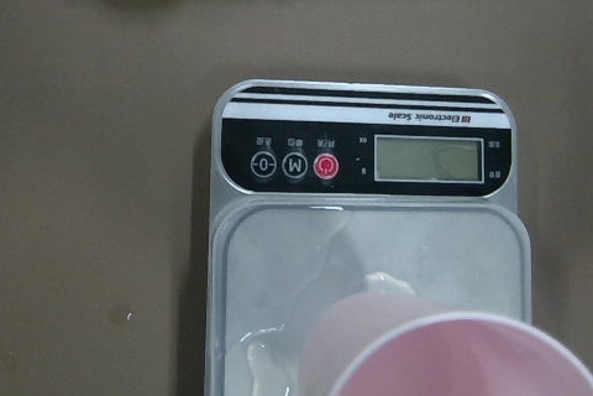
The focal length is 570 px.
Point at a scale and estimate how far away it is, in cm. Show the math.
Location: (351, 188)
Endpoints: (210, 249), (529, 257)
Size in pixels = √((529 − 210)² + (257 − 249)²) = 319 px
Real size ≈ 14.3 cm
Distance = focal length × real size / size in pixels = 570 × 14.3 / 319 = 25.6 cm
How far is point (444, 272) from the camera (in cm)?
25.2
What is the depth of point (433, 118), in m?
0.273
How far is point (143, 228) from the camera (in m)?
0.271
